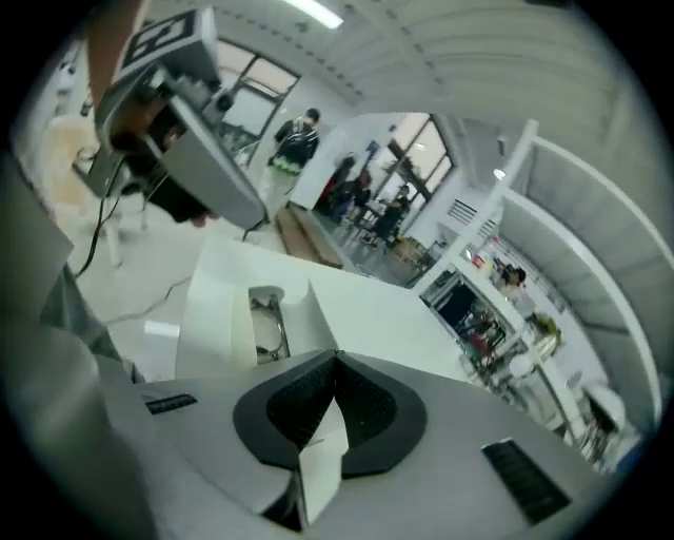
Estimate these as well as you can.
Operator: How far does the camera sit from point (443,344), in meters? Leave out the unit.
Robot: 0.45
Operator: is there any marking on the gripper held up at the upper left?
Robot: yes, it has a square black and white marker on it, like a printed tag.
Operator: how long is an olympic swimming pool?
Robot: 50 metres
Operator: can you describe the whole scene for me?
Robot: it's a wide fisheye view of a bright workshop or lab, with the gripper's dark jaws at the bottom and a white surface just beyond them. another handheld gripper device is at the upper left, and several people are in the background near the windows. white shelving with assorted clutter stands on the right.
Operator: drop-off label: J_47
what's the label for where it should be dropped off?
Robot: the drop-off label is J_47.
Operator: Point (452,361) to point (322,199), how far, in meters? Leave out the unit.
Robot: 3.55
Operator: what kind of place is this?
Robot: it looks like a busy indoor workshop or lab with a pale floor and big windows.
